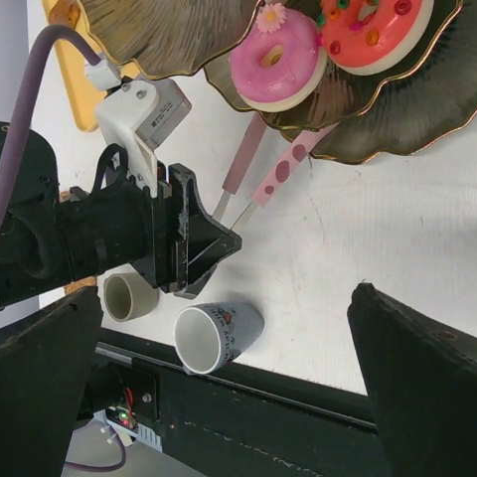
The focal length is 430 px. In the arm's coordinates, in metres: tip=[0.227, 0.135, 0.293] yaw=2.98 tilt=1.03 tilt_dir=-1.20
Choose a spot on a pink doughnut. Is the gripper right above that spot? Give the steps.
Pink doughnut: at (278, 59)
Going straight down, the gripper lands at: (443, 250)
Offset right in the image ≈ -0.065 m
Offset up in the image ≈ 0.133 m
Image right, in the arm's axes = (cos(yaw), sin(yaw)) = (cos(2.98), sin(2.98)) = (-0.987, 0.161)
Image up, in the arm's axes = (-sin(yaw), cos(yaw)) = (-0.161, -0.987)
Move = offset right × image right + offset up × image up = -0.065 × (-0.987, 0.161) + 0.133 × (-0.161, -0.987) = (0.043, -0.142) m
Target = tip + move = (0.227, 0.135) + (0.043, -0.142) = (0.270, -0.007) m
Distance to move = √(0.043² + (-0.142)²) = 0.148 m
Lined up (within 0.02 m)? 0.148 ≥ 0.02, so no
